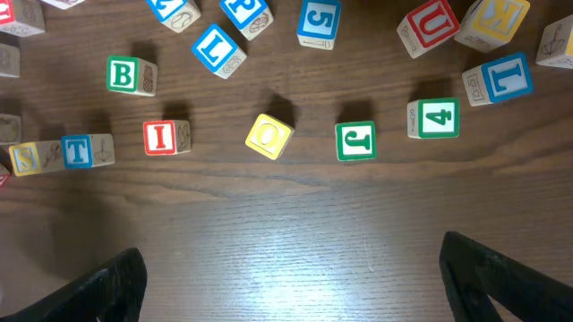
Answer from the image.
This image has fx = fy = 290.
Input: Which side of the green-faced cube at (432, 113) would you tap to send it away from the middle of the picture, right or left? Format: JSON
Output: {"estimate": "left"}
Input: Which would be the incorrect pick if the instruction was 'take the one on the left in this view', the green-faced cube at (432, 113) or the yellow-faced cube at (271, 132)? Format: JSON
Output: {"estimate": "the green-faced cube"}
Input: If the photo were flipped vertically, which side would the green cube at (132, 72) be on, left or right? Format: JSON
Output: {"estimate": "left"}
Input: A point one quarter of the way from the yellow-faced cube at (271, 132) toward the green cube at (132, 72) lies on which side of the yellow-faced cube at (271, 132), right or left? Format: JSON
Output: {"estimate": "left"}
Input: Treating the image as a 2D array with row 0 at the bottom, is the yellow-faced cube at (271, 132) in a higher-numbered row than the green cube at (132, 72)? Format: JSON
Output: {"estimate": "no"}
